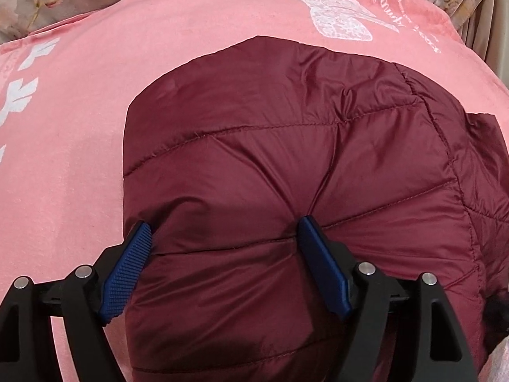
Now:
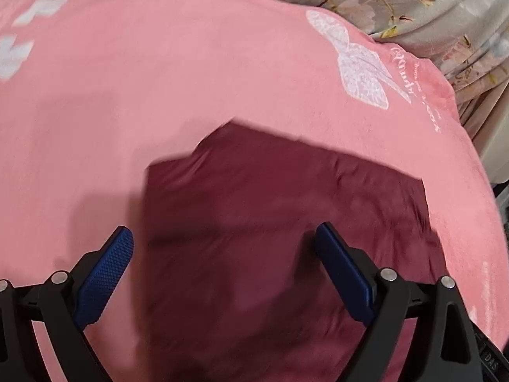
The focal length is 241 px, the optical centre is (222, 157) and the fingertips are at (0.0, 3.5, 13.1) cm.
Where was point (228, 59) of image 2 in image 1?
[199, 39]
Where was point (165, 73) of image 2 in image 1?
[146, 66]
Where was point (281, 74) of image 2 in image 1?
[249, 36]
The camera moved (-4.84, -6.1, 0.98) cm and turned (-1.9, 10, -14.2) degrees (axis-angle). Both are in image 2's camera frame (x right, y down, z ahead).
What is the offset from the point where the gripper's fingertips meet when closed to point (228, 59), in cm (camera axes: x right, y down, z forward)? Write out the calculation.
Match in image 1: (199, 39)
Lens distortion: noticeable, but triangulation still works here
With the camera's turn undone = (199, 39) rotated by (1.9, -10, 14.2) degrees = (187, 19)
Parallax in x = 187 - 228 = -41 px
Pixels from centre = 187 - 222 = -35 px
Depth = (focal length × move right - pixels from centre × move ahead) / parallax = (241 × (-4.84) - (-35) × 0.98) / (-41) = (-1166.44 - (-34.3)) / (-41) = -1132.14 / (-41) = 27.6 cm
Right of the camera ≈ 0.7 cm
Down from the camera ≈ -11.9 cm
From the fingertips = (right, down, depth) - fingertips = (0.7, -11.9, 27.6) - (0.0, 3.5, 13.1) = (0.7, -15.4, 14.5) cm
Between the fingers? no
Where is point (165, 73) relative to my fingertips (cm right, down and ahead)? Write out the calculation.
Match in image 1: (146, 66)
Lens distortion: too large to triangulate
Depth ≈ 25.6 cm
Right of the camera ≈ -6.5 cm
Down from the camera ≈ -9.5 cm
From the fingertips = (right, down, depth) - fingertips = (-6.5, -9.5, 25.6) - (0.0, 3.5, 13.1) = (-6.5, -13.0, 12.5) cm
Between the fingers? no
